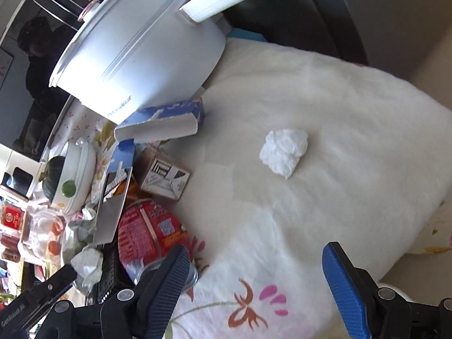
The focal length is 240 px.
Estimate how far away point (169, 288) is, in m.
0.075
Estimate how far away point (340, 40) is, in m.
0.336
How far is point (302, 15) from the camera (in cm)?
34.7
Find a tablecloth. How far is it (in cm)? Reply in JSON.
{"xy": [352, 126], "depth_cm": 16.3}
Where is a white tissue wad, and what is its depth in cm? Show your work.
Pixel: (285, 151)
Edge pixels: (270, 169), (294, 129)
Span in pixels = √((294 − 270)² + (169 − 129)²) = 47 px
Real span ≈ 3.6 cm
Distance from the camera = focal length × real span / span in pixels = 240 × 3.6 / 47 = 18.4 cm
